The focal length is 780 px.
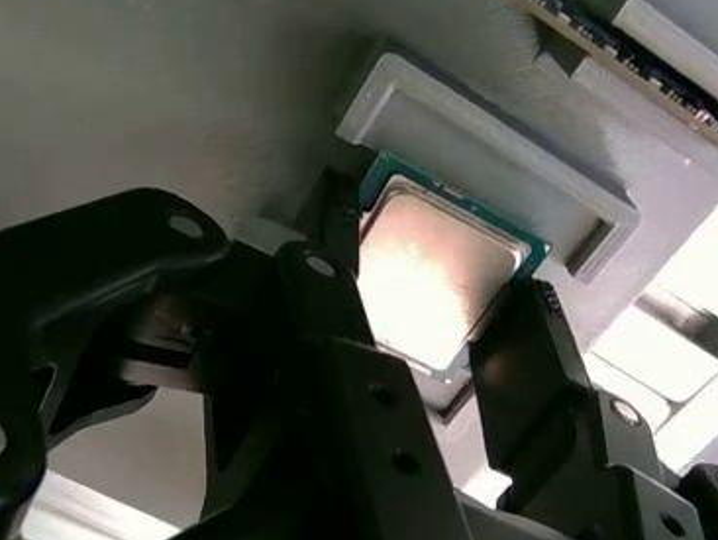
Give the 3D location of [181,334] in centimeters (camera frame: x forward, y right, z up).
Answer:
(10.7, -2.4, -0.9)

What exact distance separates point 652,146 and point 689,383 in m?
0.066

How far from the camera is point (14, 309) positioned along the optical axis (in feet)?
0.266

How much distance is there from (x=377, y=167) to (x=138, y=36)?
0.167 feet

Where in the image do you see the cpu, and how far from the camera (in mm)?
(438, 268), 148 mm

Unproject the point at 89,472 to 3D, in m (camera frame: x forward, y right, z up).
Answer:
(0.196, -0.069, -0.052)

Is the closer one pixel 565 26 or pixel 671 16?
pixel 565 26

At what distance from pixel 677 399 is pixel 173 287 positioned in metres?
0.135

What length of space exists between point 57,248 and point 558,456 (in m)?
0.078

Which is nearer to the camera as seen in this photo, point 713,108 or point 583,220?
point 713,108

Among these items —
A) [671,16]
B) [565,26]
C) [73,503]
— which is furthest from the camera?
[73,503]

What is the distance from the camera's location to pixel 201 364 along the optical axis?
10.9 centimetres

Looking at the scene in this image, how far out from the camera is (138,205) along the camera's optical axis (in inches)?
4.25

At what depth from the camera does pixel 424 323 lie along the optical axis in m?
0.154

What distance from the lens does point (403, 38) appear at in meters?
0.144

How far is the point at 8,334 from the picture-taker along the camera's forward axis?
78 millimetres

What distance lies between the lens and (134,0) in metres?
0.144

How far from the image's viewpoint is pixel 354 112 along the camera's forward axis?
140 mm
